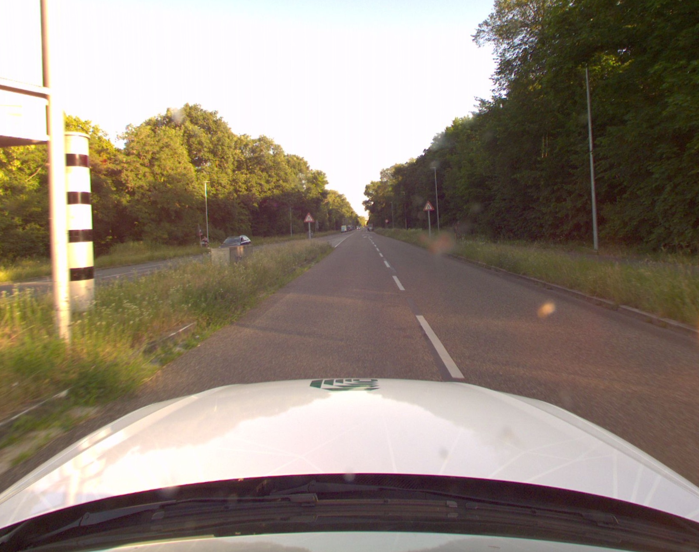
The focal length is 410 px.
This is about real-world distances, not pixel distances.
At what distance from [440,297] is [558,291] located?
2823 millimetres

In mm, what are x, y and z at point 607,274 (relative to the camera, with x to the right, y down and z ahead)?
(5040, -46, 8322)

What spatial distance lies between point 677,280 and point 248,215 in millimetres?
64751

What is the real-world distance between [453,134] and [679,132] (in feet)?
135

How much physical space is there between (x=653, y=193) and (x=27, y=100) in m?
17.3

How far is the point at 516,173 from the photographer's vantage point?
86.5 feet

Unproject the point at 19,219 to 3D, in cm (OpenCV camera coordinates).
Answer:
(-2318, -391, 2818)

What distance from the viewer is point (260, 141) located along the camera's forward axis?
2889 inches

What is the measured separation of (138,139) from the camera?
4525 cm

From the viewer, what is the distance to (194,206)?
4864cm

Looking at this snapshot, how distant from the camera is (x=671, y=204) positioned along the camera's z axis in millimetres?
13789

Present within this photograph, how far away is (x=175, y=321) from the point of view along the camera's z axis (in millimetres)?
6109

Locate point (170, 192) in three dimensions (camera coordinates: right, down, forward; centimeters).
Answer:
(-2086, -964, 4679)

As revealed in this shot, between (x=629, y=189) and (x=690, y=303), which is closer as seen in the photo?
(x=690, y=303)

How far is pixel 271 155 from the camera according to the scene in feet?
232

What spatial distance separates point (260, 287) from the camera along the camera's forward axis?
8834 mm

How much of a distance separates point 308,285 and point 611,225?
13.2 m

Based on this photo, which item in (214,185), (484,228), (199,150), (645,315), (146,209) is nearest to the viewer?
(645,315)

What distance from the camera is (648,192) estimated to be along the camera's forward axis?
1461 cm

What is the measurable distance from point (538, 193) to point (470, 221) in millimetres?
14992

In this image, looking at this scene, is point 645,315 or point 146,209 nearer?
point 645,315

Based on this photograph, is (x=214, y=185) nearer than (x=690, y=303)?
No

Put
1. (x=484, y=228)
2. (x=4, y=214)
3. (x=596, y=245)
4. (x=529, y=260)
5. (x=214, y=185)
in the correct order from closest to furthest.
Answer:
(x=529, y=260) < (x=596, y=245) < (x=4, y=214) < (x=484, y=228) < (x=214, y=185)
